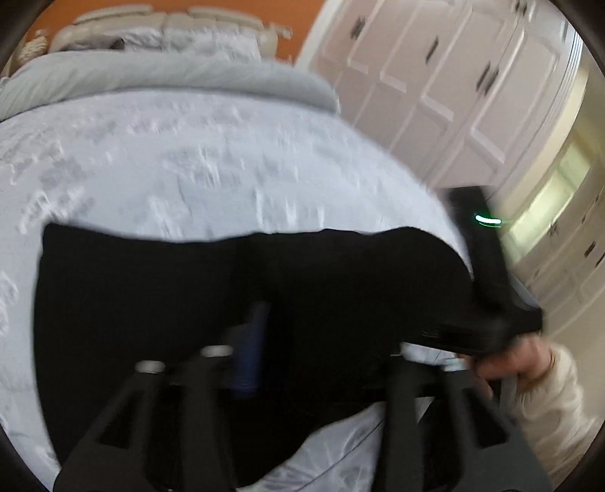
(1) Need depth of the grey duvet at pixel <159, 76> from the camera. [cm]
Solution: Roughly 54.6 cm.
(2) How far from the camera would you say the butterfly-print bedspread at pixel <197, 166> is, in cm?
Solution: Close to 34.4 cm.
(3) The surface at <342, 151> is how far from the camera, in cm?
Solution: Depth: 65.5 cm.
